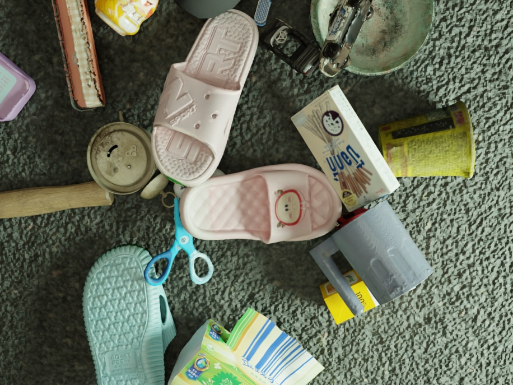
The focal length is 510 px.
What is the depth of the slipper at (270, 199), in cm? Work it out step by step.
Edges: (180, 211), (340, 199)
Real size across the line of sight ≈ 21.1 cm
Size in the image = √((340 - 180)² + (211 - 199)²) = 160 px
Depth = focal length · real size / size in the image = 510 · 21.1 / 160 = 67.3 cm
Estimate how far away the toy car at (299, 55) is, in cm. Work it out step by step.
Edges: (269, 28), (317, 66)
Real size across the line of sight ≈ 7.8 cm
Size in the image = √((317 - 269)² + (66 - 28)²) = 61 px
Depth = focal length · real size / size in the image = 510 · 7.8 / 61 = 65.2 cm
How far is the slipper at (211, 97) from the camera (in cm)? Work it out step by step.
Edges: (231, 8), (175, 182)
Real size across the line of sight ≈ 22.5 cm
Size in the image = √((231 - 175)² + (182 - 8)²) = 183 px
Depth = focal length · real size / size in the image = 510 · 22.5 / 183 = 62.7 cm
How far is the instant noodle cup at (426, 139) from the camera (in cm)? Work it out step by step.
Edges: (379, 140), (474, 140)
Real size across the line of sight ≈ 12.3 cm
Size in the image = 474 - 379 = 95 px
Depth = focal length · real size / size in the image = 510 · 12.3 / 95 = 66.0 cm
